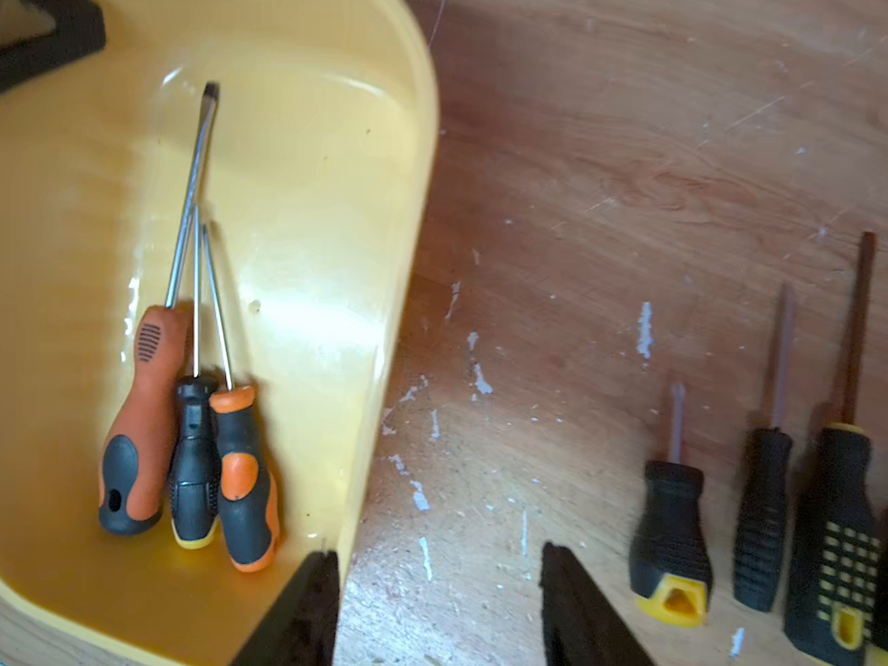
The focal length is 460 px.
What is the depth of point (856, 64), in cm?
25.6
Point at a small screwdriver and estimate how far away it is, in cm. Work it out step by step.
Pixel: (835, 544)
Edge pixels: (822, 662), (871, 232)
Size in pixels = √((871 - 822)² + (662 - 232)²) = 433 px
True size ≈ 19.2 cm
Depth = focal length × true size / size in pixels = 460 × 19.2 / 433 = 20.4 cm
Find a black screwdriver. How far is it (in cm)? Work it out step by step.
Pixel: (762, 510)
Edge pixels: (751, 607), (791, 290)
Size in pixels = √((791 - 751)² + (607 - 290)²) = 320 px
True size ≈ 14.4 cm
Depth = focal length × true size / size in pixels = 460 × 14.4 / 320 = 20.7 cm
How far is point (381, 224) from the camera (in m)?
0.21
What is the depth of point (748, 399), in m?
0.23
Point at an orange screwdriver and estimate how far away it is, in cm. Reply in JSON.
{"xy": [140, 436], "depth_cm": 21.2}
